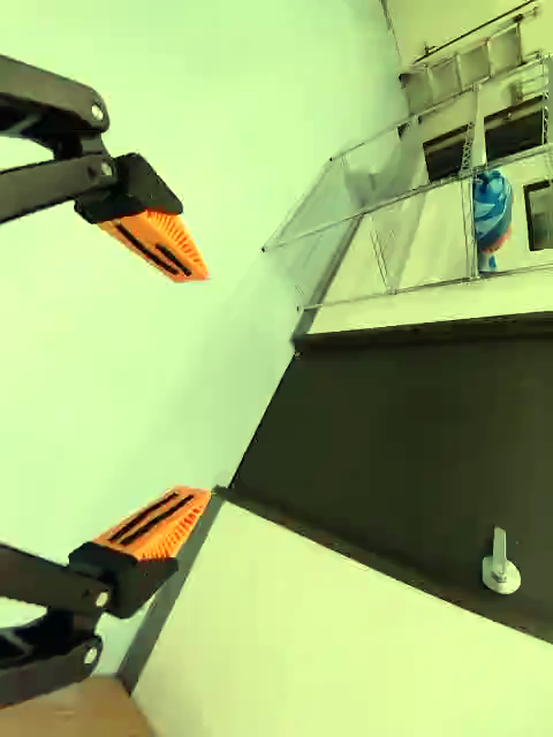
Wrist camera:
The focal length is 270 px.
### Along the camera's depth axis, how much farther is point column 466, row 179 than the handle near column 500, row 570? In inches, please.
About 8 in.

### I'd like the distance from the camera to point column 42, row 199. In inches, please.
Somewhere near 3 in.

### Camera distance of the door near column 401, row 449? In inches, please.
Around 38 in.

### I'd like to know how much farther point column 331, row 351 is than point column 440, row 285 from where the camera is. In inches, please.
12 in farther.

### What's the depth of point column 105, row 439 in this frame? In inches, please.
Somewhere near 34 in.

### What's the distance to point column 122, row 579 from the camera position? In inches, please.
Roughly 4 in from the viewpoint.

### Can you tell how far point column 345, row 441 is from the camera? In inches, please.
Looks like 42 in.

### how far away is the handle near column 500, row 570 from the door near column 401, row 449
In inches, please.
approx 16 in

